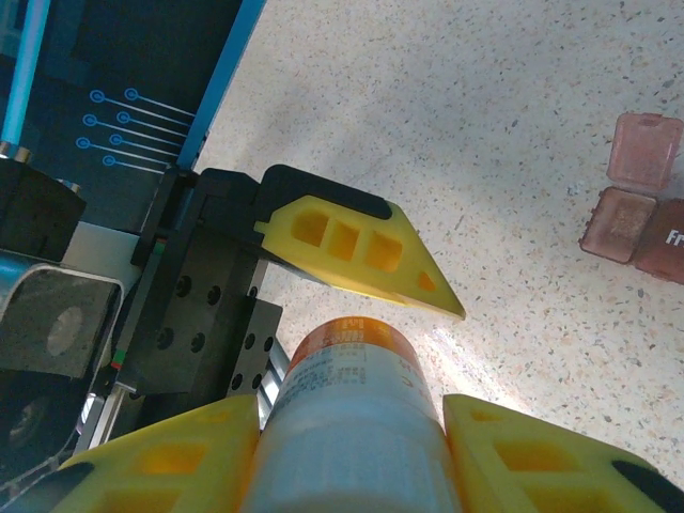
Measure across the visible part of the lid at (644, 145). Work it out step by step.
True size ≈ 3.8 cm
Edge pixels: (636, 186), (652, 113)
Size in the image = √((652 − 636)² + (186 − 113)²) = 75 px
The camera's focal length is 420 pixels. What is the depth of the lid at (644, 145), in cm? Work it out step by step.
Distance = focal length × true size ÷ size in the image = 420 × 3.8 ÷ 75 = 21.3 cm
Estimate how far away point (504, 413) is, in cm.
8.0
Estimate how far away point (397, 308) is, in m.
0.345
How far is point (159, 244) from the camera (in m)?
0.136
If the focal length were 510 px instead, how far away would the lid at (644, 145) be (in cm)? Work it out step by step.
Distance = focal length × true size ÷ size in the image = 510 × 3.8 ÷ 75 = 25.8 cm
